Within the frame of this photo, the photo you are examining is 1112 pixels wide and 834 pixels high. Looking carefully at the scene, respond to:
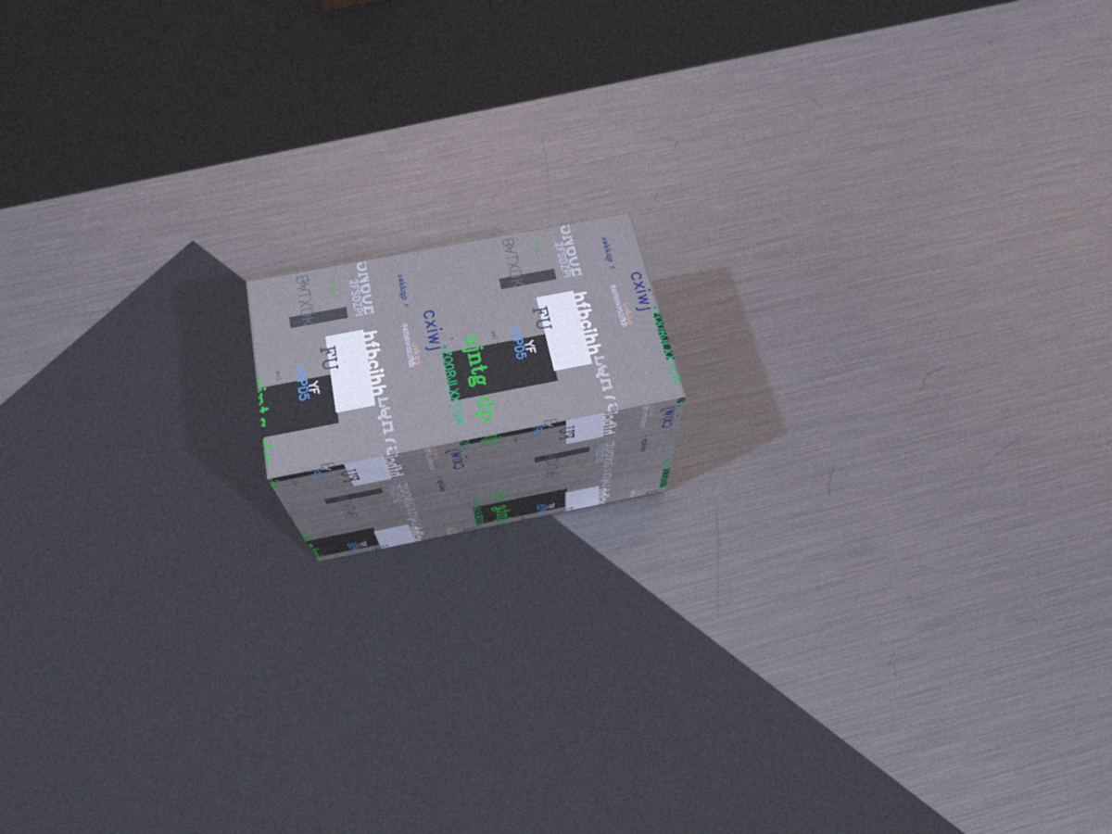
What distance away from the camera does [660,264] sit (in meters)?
0.433

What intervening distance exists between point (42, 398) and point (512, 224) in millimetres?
191

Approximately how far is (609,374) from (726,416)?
92 millimetres

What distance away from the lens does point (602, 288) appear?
0.339 metres

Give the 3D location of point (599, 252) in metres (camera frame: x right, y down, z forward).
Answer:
(0.014, -0.052, 0.345)

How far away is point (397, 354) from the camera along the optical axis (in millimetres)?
329

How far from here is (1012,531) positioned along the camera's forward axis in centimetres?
38.3

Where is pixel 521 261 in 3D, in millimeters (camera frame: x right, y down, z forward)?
(-11, -49, 343)

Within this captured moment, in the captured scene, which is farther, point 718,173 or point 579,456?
point 718,173

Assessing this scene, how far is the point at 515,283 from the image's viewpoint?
0.340 m

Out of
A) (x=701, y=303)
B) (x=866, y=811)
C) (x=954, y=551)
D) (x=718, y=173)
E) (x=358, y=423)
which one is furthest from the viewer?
(x=718, y=173)

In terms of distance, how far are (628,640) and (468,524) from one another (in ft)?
0.220

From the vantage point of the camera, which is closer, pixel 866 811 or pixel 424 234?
pixel 866 811

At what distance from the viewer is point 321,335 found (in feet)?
1.089

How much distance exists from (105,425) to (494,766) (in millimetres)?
189

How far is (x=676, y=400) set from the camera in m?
0.324

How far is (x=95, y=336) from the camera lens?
0.418m

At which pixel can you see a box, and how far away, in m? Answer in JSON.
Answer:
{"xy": [464, 385], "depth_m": 0.324}
